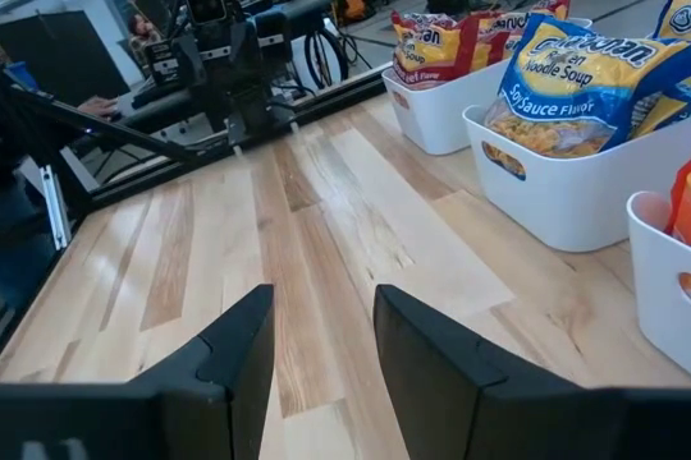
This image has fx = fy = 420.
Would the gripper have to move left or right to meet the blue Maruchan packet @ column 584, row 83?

right

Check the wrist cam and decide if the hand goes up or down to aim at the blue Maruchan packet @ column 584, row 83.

up

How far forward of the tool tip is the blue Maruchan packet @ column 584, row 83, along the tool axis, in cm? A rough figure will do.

17

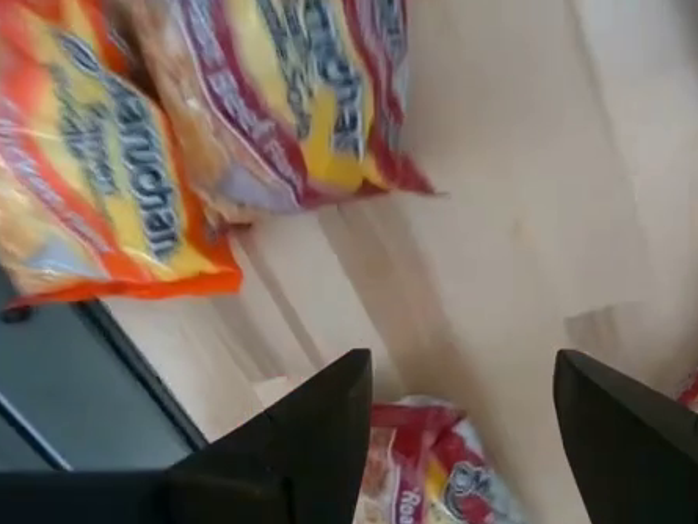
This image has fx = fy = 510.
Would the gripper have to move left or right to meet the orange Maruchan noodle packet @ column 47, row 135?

left

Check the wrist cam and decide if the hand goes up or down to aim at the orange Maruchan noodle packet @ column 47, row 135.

up

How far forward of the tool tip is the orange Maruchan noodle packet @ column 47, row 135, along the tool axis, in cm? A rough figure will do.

11

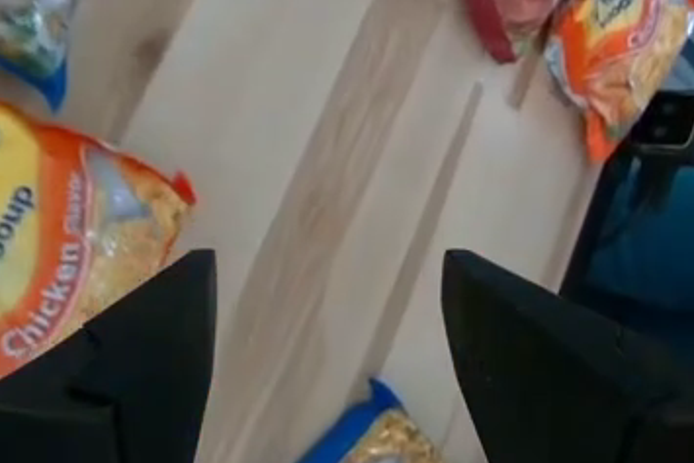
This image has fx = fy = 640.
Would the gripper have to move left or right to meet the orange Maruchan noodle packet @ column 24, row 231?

left

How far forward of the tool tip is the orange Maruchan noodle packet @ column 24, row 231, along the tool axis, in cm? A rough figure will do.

11

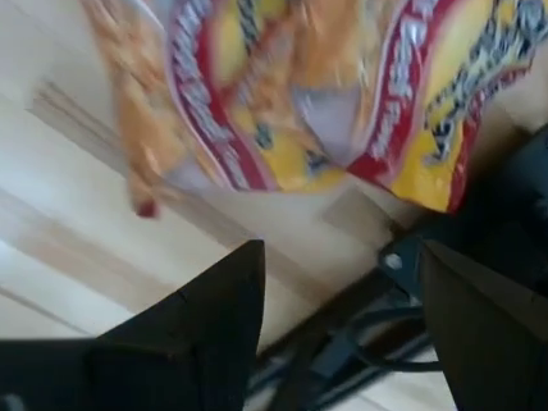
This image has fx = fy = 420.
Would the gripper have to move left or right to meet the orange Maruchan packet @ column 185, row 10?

left

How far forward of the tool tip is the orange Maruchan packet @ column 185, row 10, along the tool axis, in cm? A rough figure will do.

7

